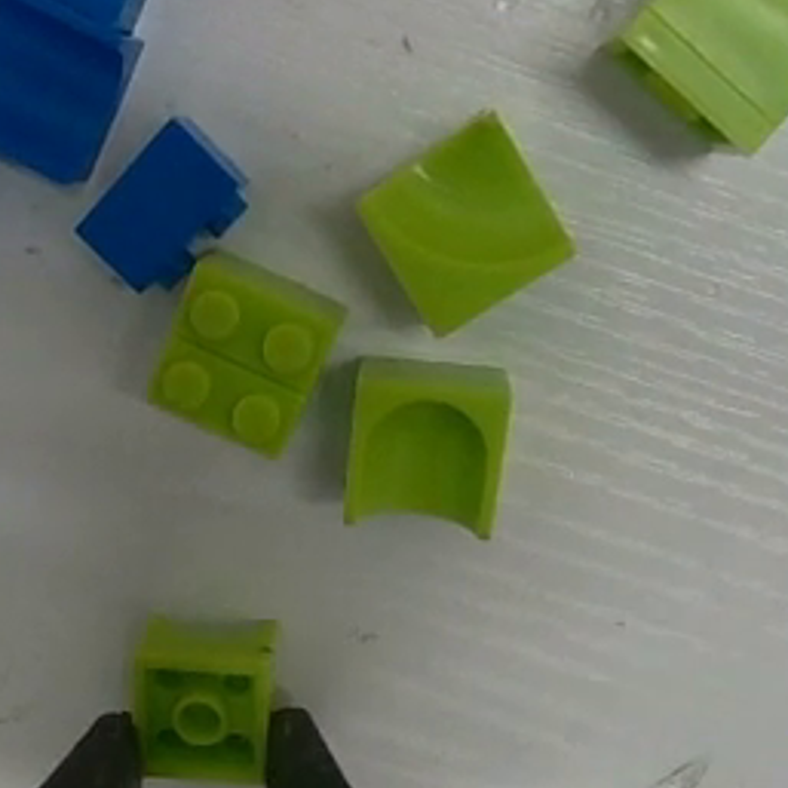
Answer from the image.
Operator: Looking from the camera, should the label 'the lime green lego near 467,231 is on the right of the lime green brick near 200,676' be rejected?
A: yes
B: no
Robot: B: no
Operator: A person faces the camera. To push the lime green lego near 467,231 toward the lime green brick near 200,676, which way should they slide it, their left or right?
A: left
B: right
Robot: B: right
